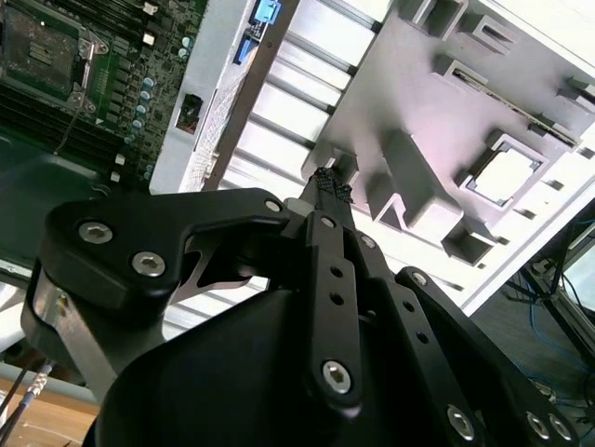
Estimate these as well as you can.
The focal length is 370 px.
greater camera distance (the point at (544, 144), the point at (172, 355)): The point at (544, 144).
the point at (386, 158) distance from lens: 359 millimetres.
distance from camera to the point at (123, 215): 82 millimetres.
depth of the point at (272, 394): 63 millimetres.
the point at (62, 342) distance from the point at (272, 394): 51 millimetres.
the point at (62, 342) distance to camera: 81 millimetres.
